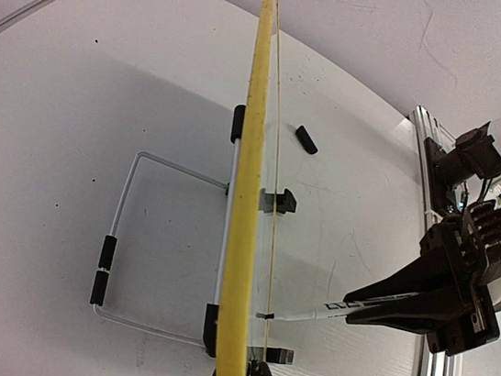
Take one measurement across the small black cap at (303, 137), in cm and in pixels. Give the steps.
Physical span ≈ 4.3 cm
Opposite edges: (297, 127), (314, 154)
Apparent span = √((314 − 297)² + (154 − 127)²) = 32 px
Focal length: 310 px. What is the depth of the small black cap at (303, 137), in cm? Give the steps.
Depth = focal length × physical span ÷ apparent span = 310 × 4.3 ÷ 32 = 41.7 cm
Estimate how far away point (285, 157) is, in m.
0.382
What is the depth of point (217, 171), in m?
0.330
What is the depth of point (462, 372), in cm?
34.3
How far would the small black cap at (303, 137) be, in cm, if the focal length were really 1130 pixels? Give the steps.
Depth = focal length × physical span ÷ apparent span = 1130 × 4.3 ÷ 32 = 151.8 cm
